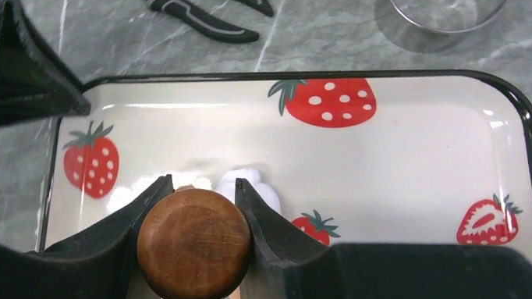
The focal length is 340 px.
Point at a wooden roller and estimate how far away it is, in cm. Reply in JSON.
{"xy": [194, 234], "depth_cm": 8.0}
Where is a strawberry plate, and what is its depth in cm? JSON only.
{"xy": [392, 154], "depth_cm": 25.0}
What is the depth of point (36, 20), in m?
0.325
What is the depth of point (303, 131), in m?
0.263
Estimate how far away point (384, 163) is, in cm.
25.0
